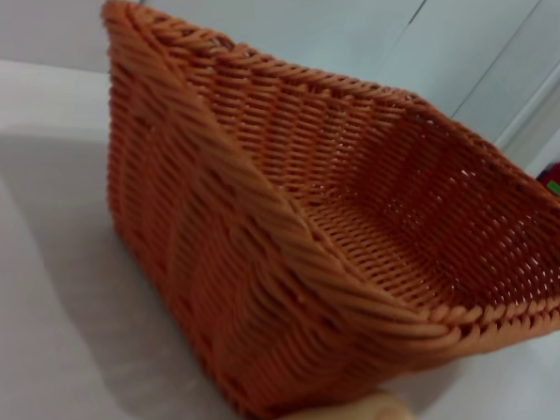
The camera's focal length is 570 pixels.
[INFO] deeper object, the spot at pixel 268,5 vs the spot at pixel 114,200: The spot at pixel 268,5
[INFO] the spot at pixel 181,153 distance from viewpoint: 21.2 cm
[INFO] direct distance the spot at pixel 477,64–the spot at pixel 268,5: 49.0 cm
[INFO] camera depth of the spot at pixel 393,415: 23.1 cm
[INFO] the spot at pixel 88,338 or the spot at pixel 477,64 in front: The spot at pixel 88,338
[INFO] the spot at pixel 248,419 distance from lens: 23.5 cm
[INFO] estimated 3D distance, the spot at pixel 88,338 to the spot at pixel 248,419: 7.3 cm
